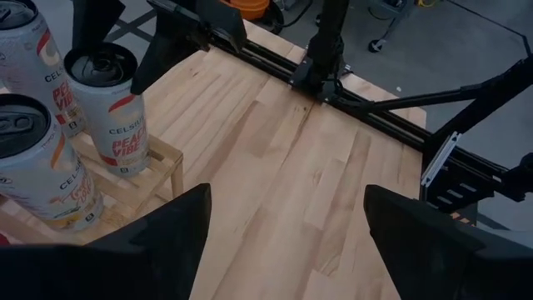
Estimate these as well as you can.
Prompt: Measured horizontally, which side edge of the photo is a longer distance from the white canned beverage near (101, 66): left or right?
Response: right

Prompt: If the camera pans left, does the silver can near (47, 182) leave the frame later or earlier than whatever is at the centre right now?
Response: later

